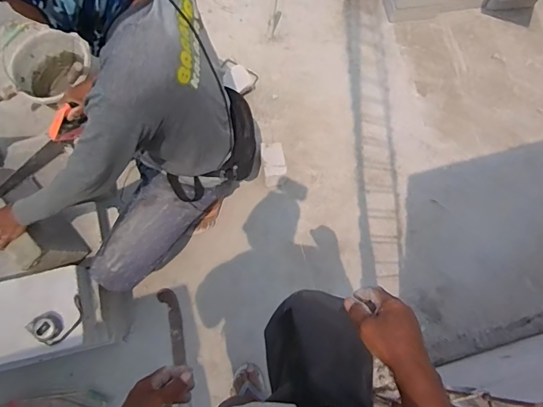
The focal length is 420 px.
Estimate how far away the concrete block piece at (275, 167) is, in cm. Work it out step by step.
Edges: (265, 144), (274, 187)
Real size ≈ 15.2 cm
Size in pixels = √((274 - 265)² + (187 - 144)²) = 44 px
Distance from the camera = focal length · real size / size in pixels = 420 · 15.2 / 44 = 145.1 cm
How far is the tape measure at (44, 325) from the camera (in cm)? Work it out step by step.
Edges: (34, 337), (60, 315)
Real size ≈ 8.4 cm
Size in pixels = √((60 - 34)² + (337 - 315)²) = 34 px
Distance from the camera = focal length · real size / size in pixels = 420 · 8.4 / 34 = 103.8 cm
